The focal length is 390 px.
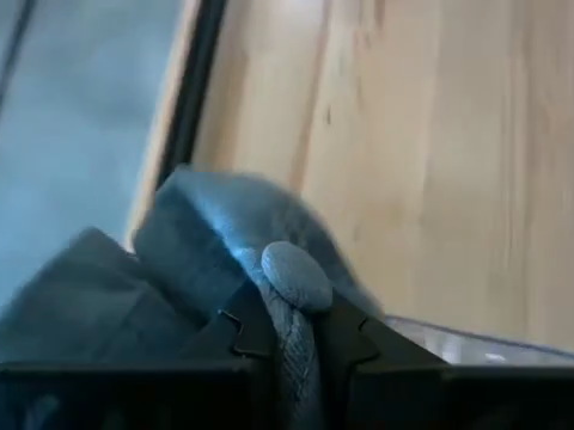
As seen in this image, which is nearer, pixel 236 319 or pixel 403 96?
pixel 236 319

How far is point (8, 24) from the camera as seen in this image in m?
1.595

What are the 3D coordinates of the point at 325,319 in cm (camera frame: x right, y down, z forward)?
(0.7, 2.0, 7.5)

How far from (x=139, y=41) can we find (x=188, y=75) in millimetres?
1342

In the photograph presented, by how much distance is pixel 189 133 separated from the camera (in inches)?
12.93

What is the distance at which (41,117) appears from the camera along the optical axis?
57.47 inches

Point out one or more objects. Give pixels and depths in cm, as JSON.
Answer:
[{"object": "round top button", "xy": [295, 277], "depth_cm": 8.8}]

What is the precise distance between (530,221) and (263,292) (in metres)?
0.257

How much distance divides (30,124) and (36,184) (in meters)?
0.264

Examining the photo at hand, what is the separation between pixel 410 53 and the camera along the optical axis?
0.318m

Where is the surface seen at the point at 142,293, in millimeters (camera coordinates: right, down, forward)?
(-63, 34, 163)

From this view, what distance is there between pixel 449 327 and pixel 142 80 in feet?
4.716

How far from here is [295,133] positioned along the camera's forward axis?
1.045 ft

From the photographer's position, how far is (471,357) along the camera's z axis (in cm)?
26.4

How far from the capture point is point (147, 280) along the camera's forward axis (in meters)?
0.167

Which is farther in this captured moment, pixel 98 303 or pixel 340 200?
pixel 340 200

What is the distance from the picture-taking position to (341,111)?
31.7cm

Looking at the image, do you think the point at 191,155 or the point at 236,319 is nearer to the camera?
the point at 236,319
